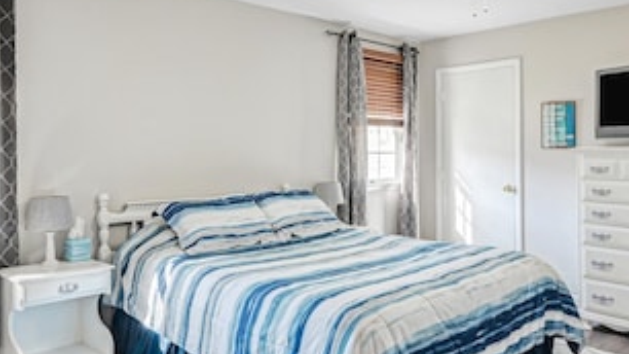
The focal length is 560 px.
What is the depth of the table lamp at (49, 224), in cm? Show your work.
Edge pixels: (48, 194), (48, 265)
Real span ≈ 38.8 cm
Apparent span = 265 - 194 = 71 px
Depth = focal length · real span / apparent span = 560 · 38.8 / 71 = 306.0 cm
